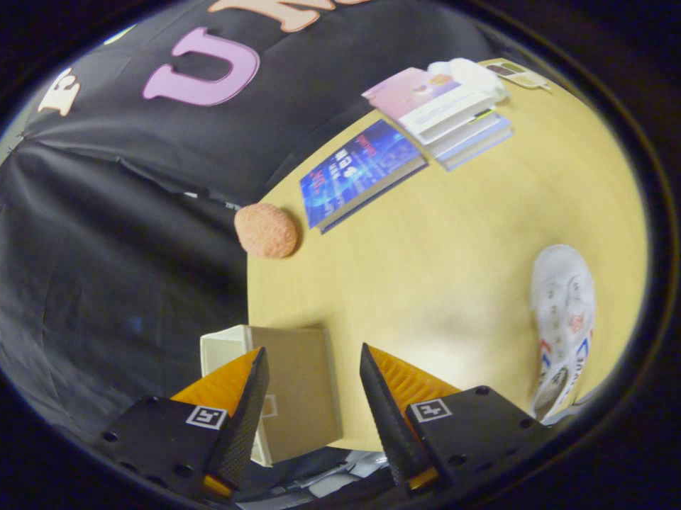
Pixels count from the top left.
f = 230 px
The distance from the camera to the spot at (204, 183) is 701 millimetres.
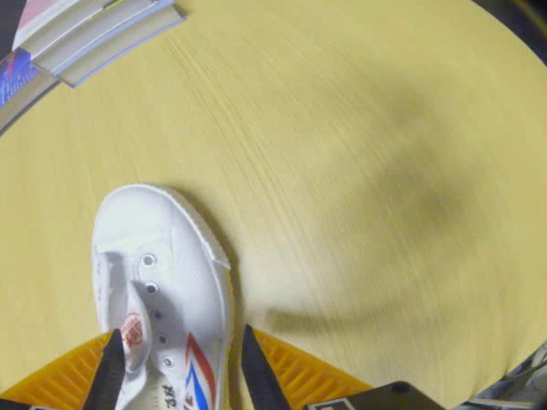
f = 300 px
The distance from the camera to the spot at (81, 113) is 251 millimetres.
